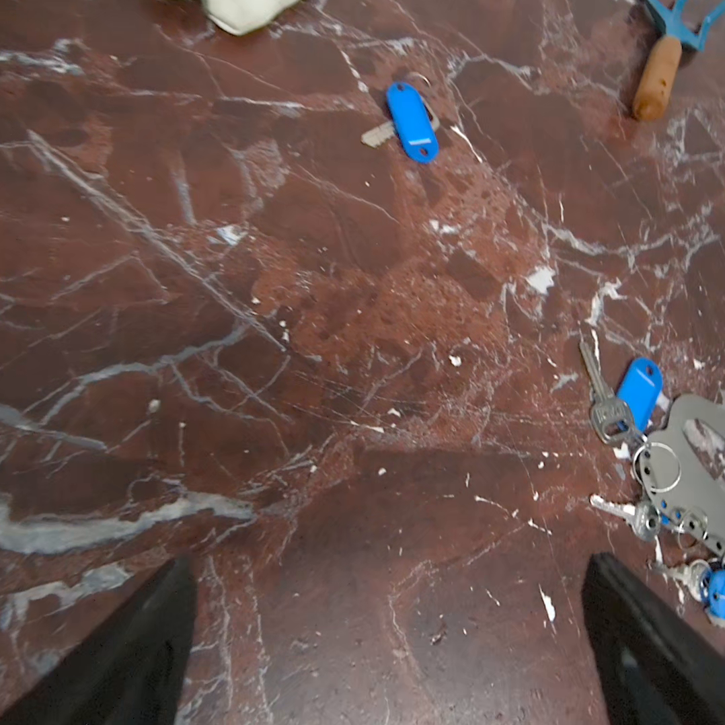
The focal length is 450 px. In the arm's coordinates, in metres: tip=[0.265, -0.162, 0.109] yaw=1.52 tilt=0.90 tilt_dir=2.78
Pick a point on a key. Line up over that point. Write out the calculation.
Key: at (610, 413)
Where the gripper would land: (303, 549)
Gap right in the picture ≈ 0.166 m
Gap up in the picture ≈ 0.061 m
Picture right, in the arm's axes = (cos(yaw), sin(yaw)) = (cos(1.52), sin(1.52)) = (0.051, 0.999)
Picture up, in the arm's axes = (-sin(yaw), cos(yaw)) = (-0.999, 0.051)
Move = gap right · picture right + gap up · picture up = 0.166 · (0.051, 0.999) + 0.061 · (-0.999, 0.051) = (-0.052, 0.169) m
Goal = tip + move = (0.265, -0.162) + (-0.052, 0.169) = (0.213, 0.007) m
Length of the move = √((-0.052)² + 0.169²) = 0.177 m
Lined up already (within 0.02 m)? 0.177 ≥ 0.02, so no
